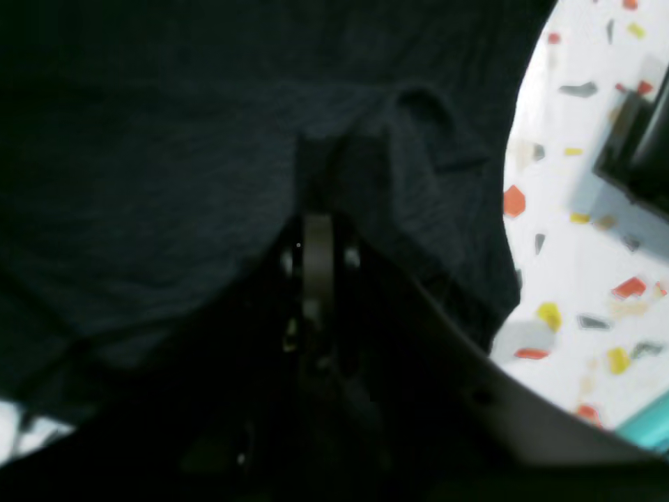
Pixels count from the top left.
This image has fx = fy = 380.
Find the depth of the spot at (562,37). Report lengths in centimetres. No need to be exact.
About 18 centimeters.
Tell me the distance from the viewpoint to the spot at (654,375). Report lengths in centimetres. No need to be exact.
Roughly 18 centimeters.
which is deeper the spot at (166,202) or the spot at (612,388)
the spot at (612,388)
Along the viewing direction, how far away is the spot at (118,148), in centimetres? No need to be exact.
Roughly 13 centimeters.
